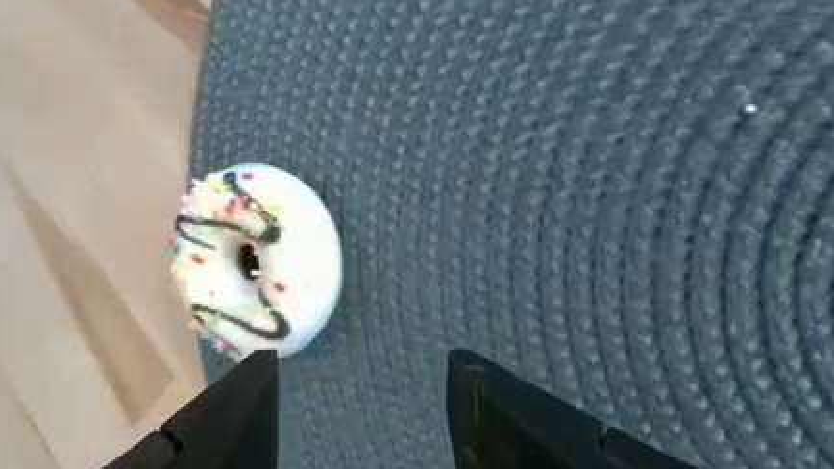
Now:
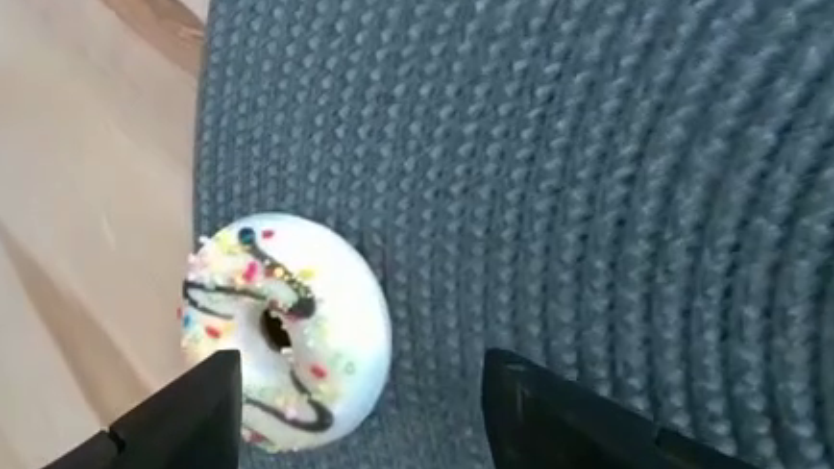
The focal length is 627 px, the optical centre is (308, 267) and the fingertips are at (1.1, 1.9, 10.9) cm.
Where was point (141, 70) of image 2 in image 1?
[154, 49]
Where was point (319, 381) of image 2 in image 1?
[280, 295]
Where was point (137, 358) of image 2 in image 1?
[131, 297]
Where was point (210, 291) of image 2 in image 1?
[198, 223]
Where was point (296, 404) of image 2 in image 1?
[261, 317]
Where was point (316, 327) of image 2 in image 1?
[279, 253]
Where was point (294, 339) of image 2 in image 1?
[262, 262]
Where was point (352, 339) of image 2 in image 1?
[312, 272]
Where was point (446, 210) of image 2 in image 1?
[392, 167]
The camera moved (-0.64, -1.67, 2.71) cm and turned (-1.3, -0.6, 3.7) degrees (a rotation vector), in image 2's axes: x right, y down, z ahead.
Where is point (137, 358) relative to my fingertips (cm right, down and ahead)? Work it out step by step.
Match in image 1: (131, 297)
Lens distortion: small
With the camera's turn undone = (131, 297) rotated by (1.3, 0.6, -3.7) degrees = (140, 294)
Disparity in y = 294 - 358 = -64 px
Pixels from centre = 294 - 267 = 27 px
Depth = (focal length * move down - pixels from centre * move ahead) / disparity = (627 * (-1.67) - 27 * 2.71) / (-64) = (-1047.09 - 73.17) / (-64) = -1120.26 / (-64) = 17.5 cm
Right of the camera = (x - centre x) * depth / focal length = (137 - 308) * 17.5 / 627 = -4.8 cm
Down from the camera = (y - centre y) * depth / focal length = (358 - 267) * 17.5 / 627 = 2.5 cm
Offset = (right, down, depth) - fingertips = (-4.8, 2.5, 17.5) - (1.1, 1.9, 10.9) = (-5.9, 0.6, 6.6) cm
If I closed now, would that point be between the fingertips? no
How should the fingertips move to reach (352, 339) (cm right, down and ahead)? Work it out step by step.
Match in image 1: (312, 272)
Lens distortion: small
With the camera's turn undone = (312, 272) rotated by (1.3, 0.6, -3.7) degrees = (318, 257)
Disparity in y = 257 - 339 = -82 px
Pixels from centre = 257 - 267 = -10 px
Depth = (focal length * move down - pixels from centre * move ahead) / disparity = (627 * (-1.67) - (-10) * 2.71) / (-82) = (-1047.09 - (-27.1)) / (-82) = -1019.99 / (-82) = 12.4 cm
Right of the camera = (x - centre x) * depth / focal length = (352 - 308) * 12.4 / 627 = 0.9 cm
Down from the camera = (y - centre y) * depth / focal length = (339 - 267) * 12.4 / 627 = 1.4 cm
Offset = (right, down, depth) - fingertips = (0.9, 1.4, 12.4) - (1.1, 1.9, 10.9) = (-0.2, -0.5, 1.5) cm
If I closed now, would that point be between the fingertips? no
